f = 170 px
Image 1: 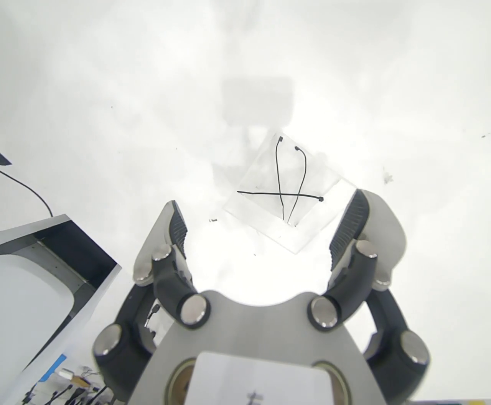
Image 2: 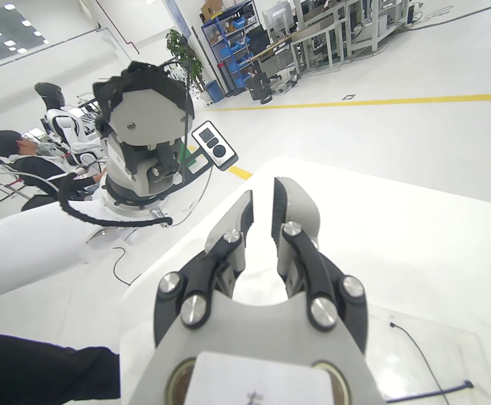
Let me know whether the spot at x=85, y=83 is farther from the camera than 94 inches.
Yes
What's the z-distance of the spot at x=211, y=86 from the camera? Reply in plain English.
Roughly 178.7 inches from the viewpoint.
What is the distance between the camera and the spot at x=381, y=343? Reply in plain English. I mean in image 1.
Somewhere near 2.5 inches.
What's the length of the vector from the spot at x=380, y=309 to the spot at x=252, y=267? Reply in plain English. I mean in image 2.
The distance is about 8.1 inches.
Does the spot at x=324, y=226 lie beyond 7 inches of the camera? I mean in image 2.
Yes
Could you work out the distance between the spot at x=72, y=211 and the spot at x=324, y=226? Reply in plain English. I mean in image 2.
14.1 inches or so.
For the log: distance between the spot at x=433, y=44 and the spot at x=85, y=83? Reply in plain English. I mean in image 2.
283.6 inches or so.
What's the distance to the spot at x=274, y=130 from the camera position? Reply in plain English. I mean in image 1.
The spot at x=274, y=130 sits about 6.7 inches away.
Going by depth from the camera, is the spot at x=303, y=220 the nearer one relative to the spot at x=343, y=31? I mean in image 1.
No
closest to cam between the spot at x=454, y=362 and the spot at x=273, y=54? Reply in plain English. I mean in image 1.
The spot at x=273, y=54 is the nearer one.
